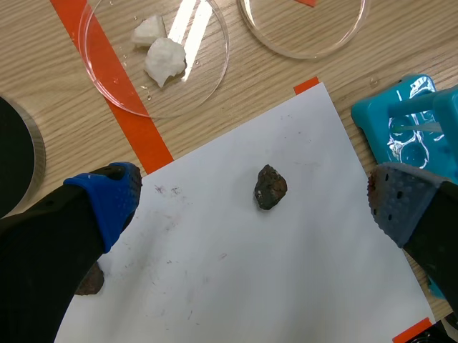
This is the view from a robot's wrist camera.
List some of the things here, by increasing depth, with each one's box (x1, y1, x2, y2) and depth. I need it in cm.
1. white rock: [131, 15, 167, 46], 17.2 cm
2. white rock: [145, 38, 185, 88], 17.3 cm
3. black round disc: [0, 97, 35, 218], 17.4 cm
4. dark brown rock: [75, 262, 104, 295], 17.6 cm
5. dark brown rock: [255, 164, 288, 210], 17.9 cm
6. clear petri dish: [78, 0, 229, 119], 18.2 cm
7. clear petri dish: [238, 0, 370, 59], 19.6 cm
8. white paper sheet: [57, 84, 434, 343], 19.6 cm

